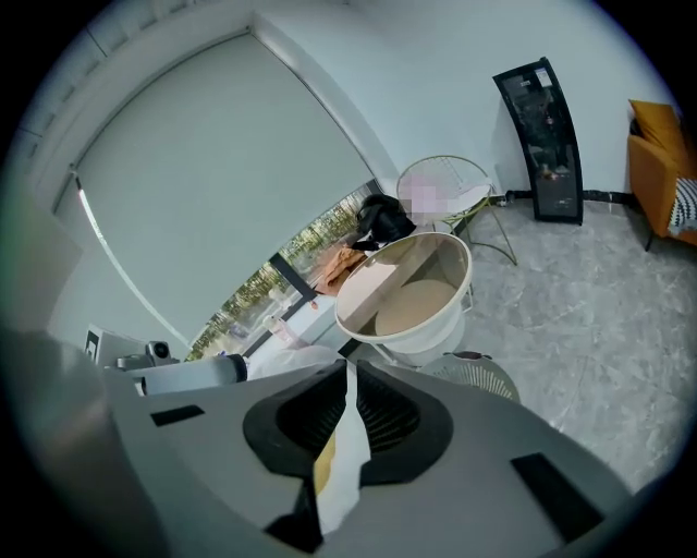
* **the point at (223, 331) camera range:** 119.6 cm
* **the point at (379, 128) distance from viewpoint:** 79.9 cm
* **extra depth of the point at (362, 353) over the point at (355, 270):** 14.7 cm
* **farther one between the point at (424, 348) and the point at (289, 233):** the point at (289, 233)
* **true distance the point at (424, 348) to the point at (379, 128):** 124.2 cm
* **the point at (353, 191) camera distance:** 104.1 cm
